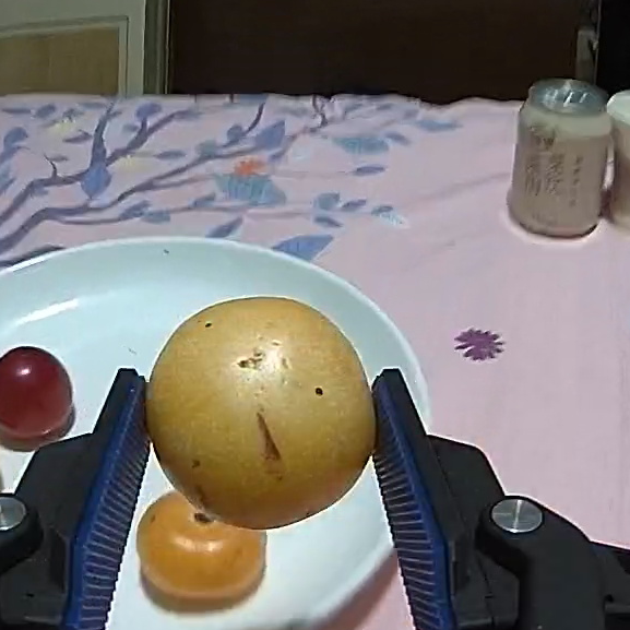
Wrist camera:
For my lab report, what is the width of the pale yellow speckled round fruit at pixel (260, 402) (millimetres)? Leave out the unit.
Answer: 38
Depth of the white oval ceramic plate from the viewer (millimetres)? Leave out the unit.
Answer: 361
Give me the depth of the can. Give it in millimetres. Leave out the unit.
Answer: 395
How far apart, point to point, are the white oval ceramic plate at pixel (103, 304) and the can at pixel (558, 156) (millimetres)? Leave out the unit.
Answer: 289
